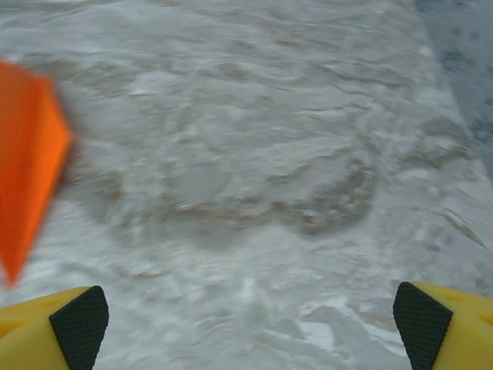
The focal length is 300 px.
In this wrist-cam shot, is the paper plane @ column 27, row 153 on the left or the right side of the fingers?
The paper plane @ column 27, row 153 is positioned to the gripper's left.

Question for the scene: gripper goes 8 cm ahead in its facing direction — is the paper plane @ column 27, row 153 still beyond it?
Yes.

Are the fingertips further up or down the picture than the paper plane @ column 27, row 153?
The fingertips are further down in the picture.

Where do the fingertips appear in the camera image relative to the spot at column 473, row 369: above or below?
In the camera image, the fingertips are above the spot at column 473, row 369.

